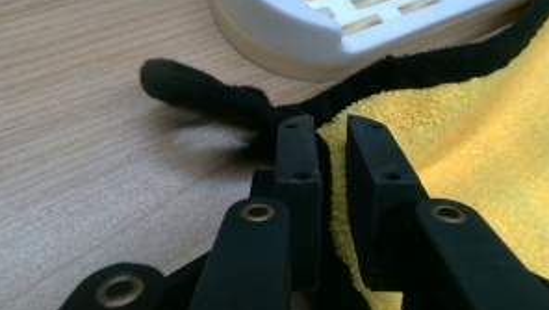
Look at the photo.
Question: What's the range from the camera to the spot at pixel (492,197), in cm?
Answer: 10.3

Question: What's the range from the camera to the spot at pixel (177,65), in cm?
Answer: 9.4

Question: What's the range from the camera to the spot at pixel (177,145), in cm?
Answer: 11.2

